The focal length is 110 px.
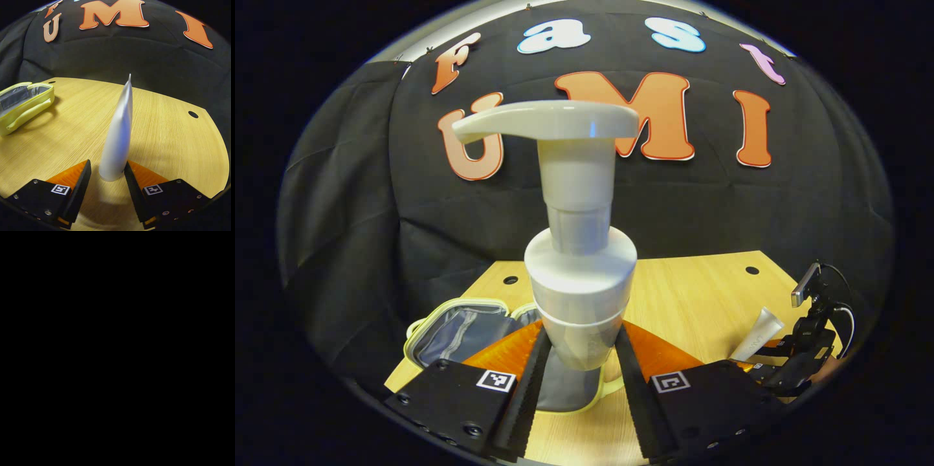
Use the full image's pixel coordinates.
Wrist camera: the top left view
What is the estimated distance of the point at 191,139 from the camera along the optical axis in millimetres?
251

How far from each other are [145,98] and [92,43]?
0.430m

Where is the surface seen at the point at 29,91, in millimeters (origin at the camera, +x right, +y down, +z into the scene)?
(-404, -136, 348)

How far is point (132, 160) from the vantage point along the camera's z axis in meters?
0.196

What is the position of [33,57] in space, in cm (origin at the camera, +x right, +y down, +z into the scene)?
(-71.8, -61.9, 55.1)

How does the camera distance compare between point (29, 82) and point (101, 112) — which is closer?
point (101, 112)

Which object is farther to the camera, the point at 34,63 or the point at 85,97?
the point at 34,63

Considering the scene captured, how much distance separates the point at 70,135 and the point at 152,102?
1.157 feet

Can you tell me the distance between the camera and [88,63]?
524mm

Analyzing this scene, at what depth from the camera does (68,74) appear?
0.624 metres

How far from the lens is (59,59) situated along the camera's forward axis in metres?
0.545

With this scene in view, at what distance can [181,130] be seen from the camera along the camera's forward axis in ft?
0.942

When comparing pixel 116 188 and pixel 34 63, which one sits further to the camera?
pixel 34 63

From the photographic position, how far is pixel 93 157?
193 mm

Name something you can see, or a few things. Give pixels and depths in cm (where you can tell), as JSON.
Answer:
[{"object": "wooden table", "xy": [162, 128], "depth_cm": 28.8}, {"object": "tube", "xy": [117, 134]}]

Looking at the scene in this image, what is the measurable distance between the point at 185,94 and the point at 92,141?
515mm

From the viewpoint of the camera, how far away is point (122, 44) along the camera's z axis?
38.1cm
